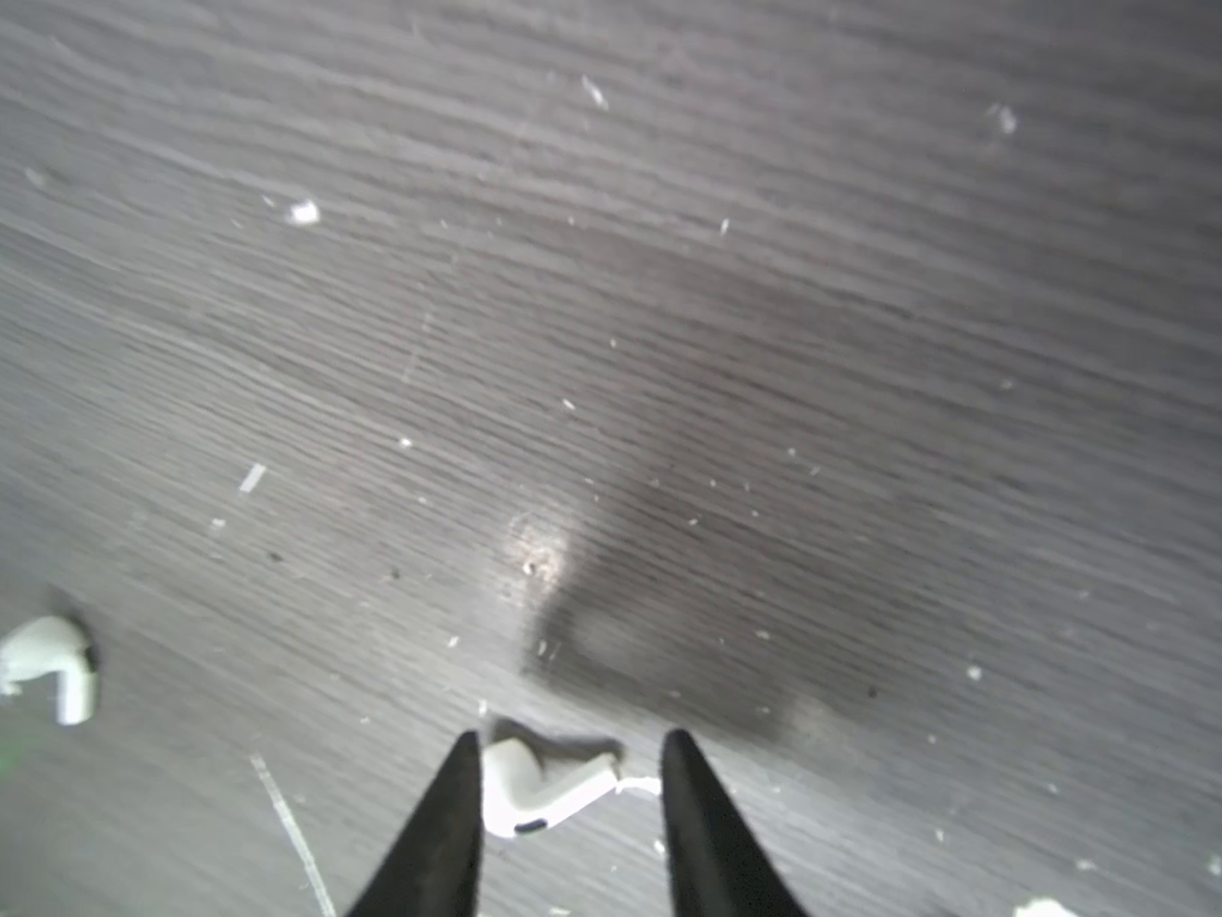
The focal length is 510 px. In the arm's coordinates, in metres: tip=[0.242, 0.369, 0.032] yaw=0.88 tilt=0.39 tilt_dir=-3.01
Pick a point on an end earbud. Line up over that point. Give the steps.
End earbud: at (521, 783)
Going straight down, the gripper lands at: (593, 698)
Error right in the image ≈ -0.015 m
Error up in the image ≈ -0.019 m
Image right, in the arm's axes = (cos(yaw), sin(yaw)) = (cos(0.88), sin(0.88)) = (0.637, 0.771)
Image up, in the arm's axes = (-sin(yaw), cos(yaw)) = (-0.771, 0.637)
Move = error right · image right + error up · image up = -0.015 · (0.637, 0.771) + (-0.019) · (-0.771, 0.637) = (0.005, -0.024) m
New position = tip + move = (0.242, 0.369) + (0.005, -0.024) = (0.247, 0.345) m
Length of the move = √(0.005² + (-0.024)²) = 0.025 m
Lined up already (within 0.02 m)? 0.025 ≥ 0.02, so no
